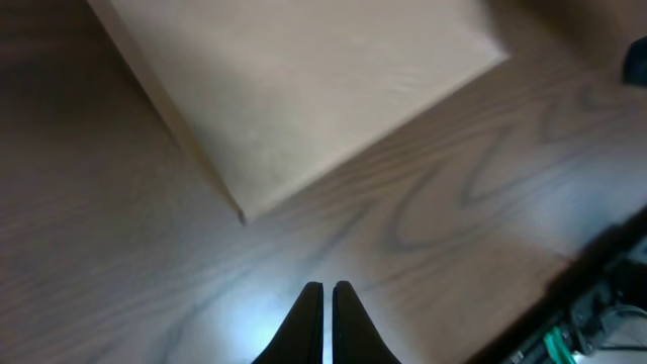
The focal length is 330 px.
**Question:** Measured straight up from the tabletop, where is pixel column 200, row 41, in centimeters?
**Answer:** 10.4

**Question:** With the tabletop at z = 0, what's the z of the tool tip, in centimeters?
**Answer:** 16.7

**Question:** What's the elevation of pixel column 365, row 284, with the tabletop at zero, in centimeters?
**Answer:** 0.0

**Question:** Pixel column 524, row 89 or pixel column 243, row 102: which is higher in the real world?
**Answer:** pixel column 243, row 102

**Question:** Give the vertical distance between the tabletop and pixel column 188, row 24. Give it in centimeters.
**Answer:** 10.3

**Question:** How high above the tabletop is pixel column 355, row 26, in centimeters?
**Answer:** 10.4

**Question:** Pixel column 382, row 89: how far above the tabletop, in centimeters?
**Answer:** 10.5

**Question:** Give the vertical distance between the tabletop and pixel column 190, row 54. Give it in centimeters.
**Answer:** 10.4

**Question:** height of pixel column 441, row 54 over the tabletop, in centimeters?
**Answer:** 10.5

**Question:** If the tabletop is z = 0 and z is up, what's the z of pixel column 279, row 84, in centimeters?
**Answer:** 10.4

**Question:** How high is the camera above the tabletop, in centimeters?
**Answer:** 25.6

